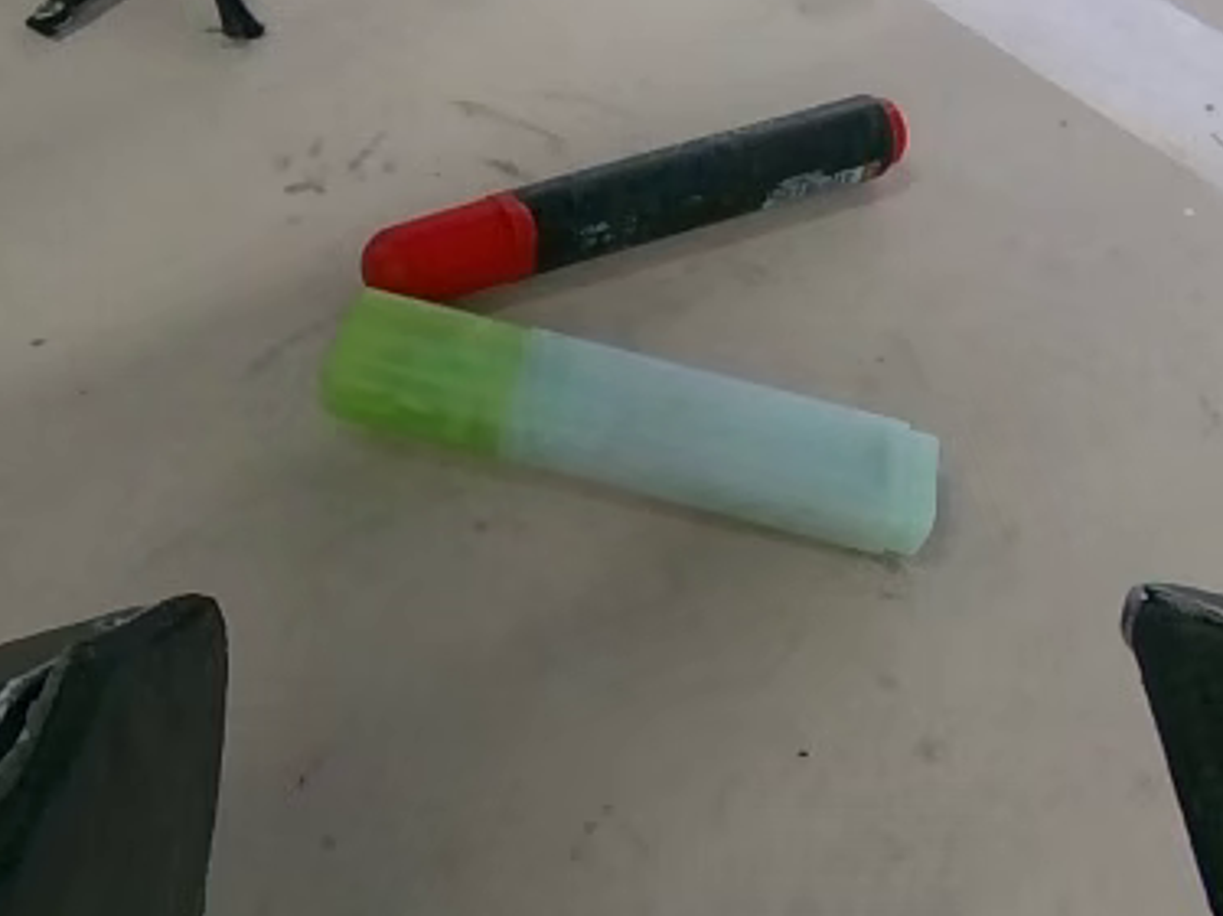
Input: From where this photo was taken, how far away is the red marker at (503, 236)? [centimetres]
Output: I'd say 21.9 centimetres.
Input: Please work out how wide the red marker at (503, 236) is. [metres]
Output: Best guess: 0.015 metres.
